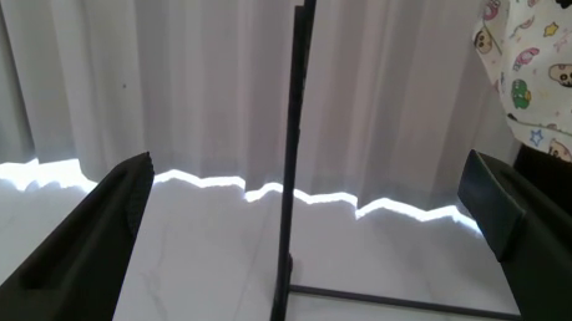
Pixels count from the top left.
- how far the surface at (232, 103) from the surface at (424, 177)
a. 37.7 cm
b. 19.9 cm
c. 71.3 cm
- c.
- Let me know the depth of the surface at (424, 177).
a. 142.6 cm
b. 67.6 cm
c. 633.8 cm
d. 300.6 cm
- a.
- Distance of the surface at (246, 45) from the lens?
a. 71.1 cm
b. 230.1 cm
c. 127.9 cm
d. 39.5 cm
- c.
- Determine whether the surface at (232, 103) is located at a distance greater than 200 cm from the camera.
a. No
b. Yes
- a.
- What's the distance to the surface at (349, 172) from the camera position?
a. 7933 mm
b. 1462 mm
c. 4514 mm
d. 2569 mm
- b.
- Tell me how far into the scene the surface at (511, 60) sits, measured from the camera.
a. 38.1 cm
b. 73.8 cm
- b.
